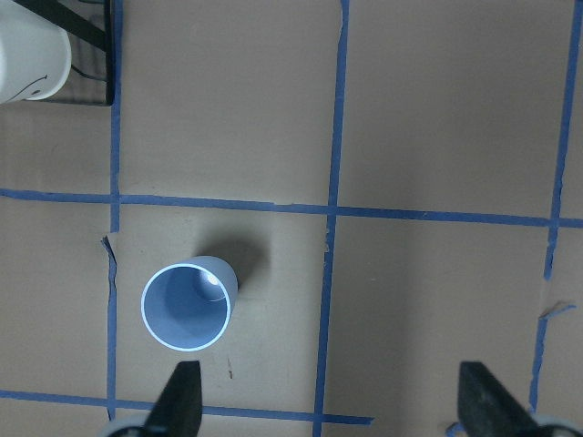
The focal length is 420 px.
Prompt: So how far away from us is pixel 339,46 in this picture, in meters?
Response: Roughly 0.446m.

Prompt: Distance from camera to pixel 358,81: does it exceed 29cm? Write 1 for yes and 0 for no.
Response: 1

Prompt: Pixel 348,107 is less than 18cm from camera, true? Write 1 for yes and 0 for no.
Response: 0

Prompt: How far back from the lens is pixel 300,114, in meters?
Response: Approximately 0.454m.

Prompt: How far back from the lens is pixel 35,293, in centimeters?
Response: About 48.1cm.

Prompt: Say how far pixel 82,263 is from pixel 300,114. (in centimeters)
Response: It's about 29.5cm.

